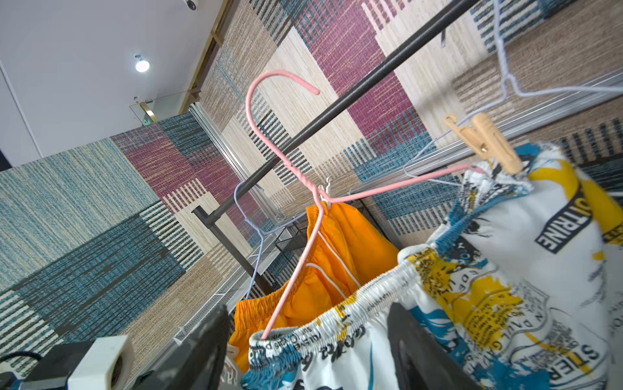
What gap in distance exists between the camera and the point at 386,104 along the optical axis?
0.508 meters

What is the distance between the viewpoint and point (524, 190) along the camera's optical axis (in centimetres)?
19.1

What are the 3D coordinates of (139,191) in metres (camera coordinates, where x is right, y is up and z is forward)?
(-0.504, 0.003, 0.652)

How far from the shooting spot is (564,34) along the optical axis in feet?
1.115

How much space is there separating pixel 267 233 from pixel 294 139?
604 millimetres

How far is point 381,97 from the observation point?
1.661 ft

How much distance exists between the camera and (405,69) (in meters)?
0.457

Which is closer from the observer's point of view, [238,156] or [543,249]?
[543,249]

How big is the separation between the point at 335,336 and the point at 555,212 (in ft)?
0.694

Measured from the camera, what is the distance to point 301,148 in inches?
27.24

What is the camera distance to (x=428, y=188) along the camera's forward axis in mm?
567

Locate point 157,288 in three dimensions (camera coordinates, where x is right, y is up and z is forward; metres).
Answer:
(-0.422, -0.250, 0.615)

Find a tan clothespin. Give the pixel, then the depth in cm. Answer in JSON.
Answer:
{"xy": [489, 145], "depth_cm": 19.2}

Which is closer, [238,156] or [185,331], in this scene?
[185,331]

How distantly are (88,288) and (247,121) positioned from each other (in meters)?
0.589

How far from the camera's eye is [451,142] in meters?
0.486

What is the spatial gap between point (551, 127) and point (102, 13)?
7.383ft

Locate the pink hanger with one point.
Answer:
[300,176]

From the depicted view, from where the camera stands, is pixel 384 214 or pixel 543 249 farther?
pixel 384 214
